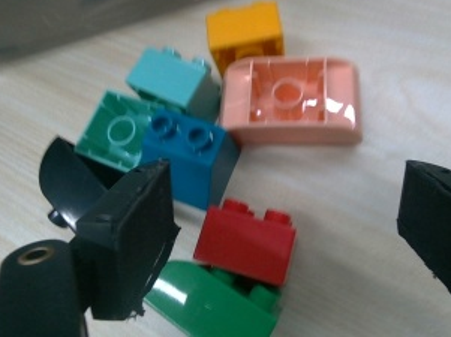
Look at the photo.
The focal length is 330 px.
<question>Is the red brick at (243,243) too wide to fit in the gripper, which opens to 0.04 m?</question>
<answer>no</answer>
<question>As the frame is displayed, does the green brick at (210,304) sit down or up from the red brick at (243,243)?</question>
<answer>down</answer>
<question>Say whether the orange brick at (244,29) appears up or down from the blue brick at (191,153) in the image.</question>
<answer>up</answer>
